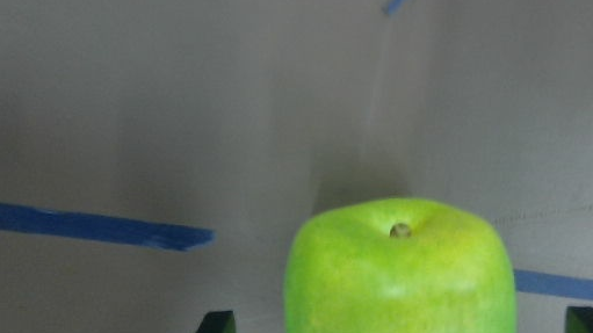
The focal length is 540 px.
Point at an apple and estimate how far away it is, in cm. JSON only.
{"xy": [402, 298], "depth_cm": 16.0}
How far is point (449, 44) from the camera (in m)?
0.22
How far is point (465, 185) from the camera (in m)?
0.23
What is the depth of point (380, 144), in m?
0.22
